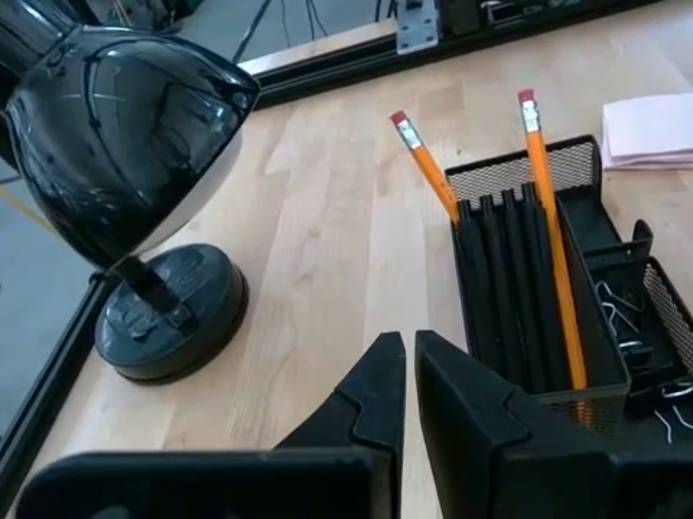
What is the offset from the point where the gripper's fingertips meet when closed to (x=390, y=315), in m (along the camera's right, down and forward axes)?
(0.018, 0.020, 0.226)

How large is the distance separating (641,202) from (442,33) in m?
0.344

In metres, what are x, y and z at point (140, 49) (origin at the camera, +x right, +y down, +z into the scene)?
(-0.092, -0.094, 0.211)

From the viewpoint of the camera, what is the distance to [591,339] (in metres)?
0.186

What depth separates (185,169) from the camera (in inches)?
8.52

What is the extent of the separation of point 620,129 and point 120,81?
360 mm

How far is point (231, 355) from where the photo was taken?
360 mm

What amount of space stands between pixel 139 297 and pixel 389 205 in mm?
226

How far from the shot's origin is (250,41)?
3.461 m

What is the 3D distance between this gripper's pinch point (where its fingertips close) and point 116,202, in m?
0.167

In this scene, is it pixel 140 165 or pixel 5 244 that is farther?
pixel 5 244

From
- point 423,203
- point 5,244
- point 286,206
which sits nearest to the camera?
point 423,203

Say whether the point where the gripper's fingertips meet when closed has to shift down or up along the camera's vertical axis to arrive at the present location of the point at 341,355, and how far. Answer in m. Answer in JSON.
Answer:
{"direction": "down", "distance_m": 0.047}

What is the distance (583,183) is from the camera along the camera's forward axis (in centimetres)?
33.9

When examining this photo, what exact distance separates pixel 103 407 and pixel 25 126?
0.239 metres

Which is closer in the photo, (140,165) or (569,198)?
(140,165)

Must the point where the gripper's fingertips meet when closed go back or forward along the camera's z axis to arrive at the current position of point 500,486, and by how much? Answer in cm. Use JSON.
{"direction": "back", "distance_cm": 5.2}

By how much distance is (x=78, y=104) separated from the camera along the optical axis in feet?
0.691

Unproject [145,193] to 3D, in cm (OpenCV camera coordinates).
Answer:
(-9.2, -3.0, 21.7)

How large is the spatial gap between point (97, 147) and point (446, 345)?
7.52 inches

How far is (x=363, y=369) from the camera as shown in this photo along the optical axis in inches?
3.26

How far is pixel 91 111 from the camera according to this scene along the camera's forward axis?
212 millimetres

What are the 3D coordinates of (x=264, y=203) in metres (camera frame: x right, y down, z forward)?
(-0.083, -0.057, 0.481)

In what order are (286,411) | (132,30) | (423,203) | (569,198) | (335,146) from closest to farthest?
(132,30) → (286,411) → (569,198) → (423,203) → (335,146)

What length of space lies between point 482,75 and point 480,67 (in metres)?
0.023

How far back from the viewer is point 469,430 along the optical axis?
0.067 meters

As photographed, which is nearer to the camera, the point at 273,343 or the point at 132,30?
the point at 132,30
